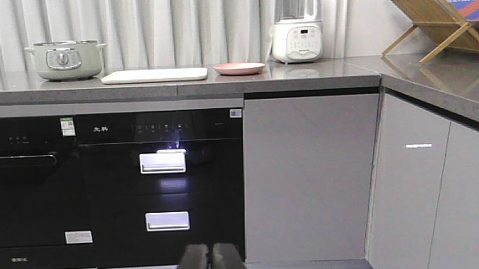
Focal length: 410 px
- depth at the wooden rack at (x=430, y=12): 1.6 m
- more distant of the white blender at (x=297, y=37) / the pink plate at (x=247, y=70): the white blender
